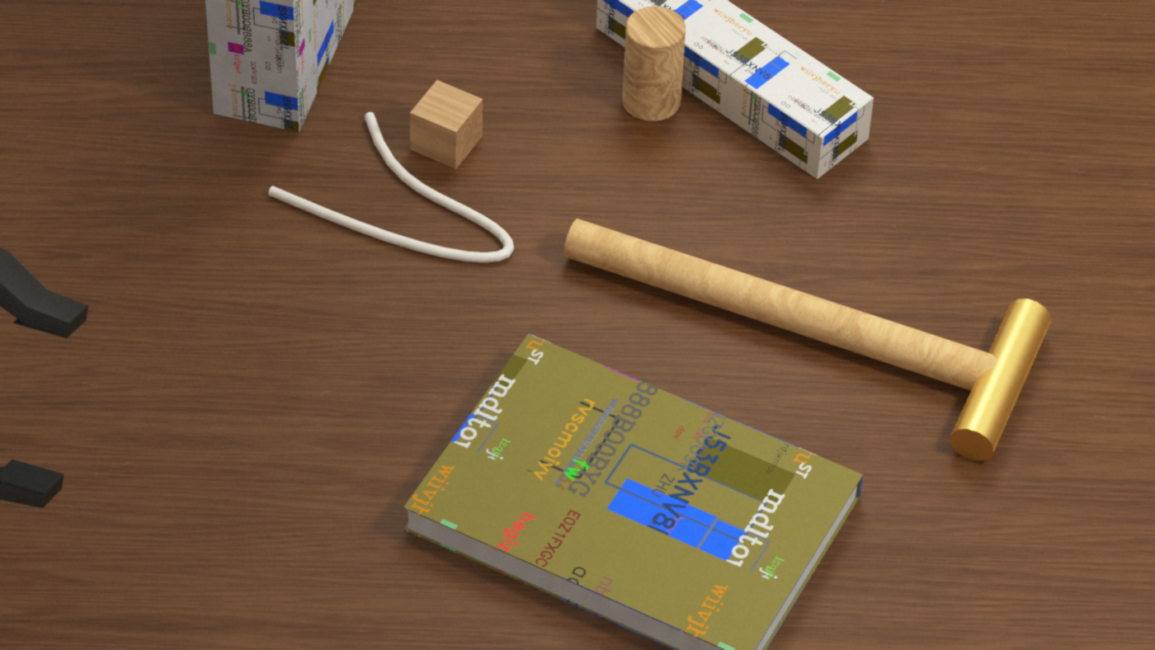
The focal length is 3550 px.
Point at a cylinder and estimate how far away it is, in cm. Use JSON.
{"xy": [653, 63], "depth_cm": 221.1}
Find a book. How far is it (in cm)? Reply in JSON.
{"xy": [633, 502], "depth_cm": 202.4}
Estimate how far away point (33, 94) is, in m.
2.252
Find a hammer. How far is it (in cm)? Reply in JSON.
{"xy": [841, 327], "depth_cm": 211.3}
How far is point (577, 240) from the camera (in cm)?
215.3
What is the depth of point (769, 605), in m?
1.979
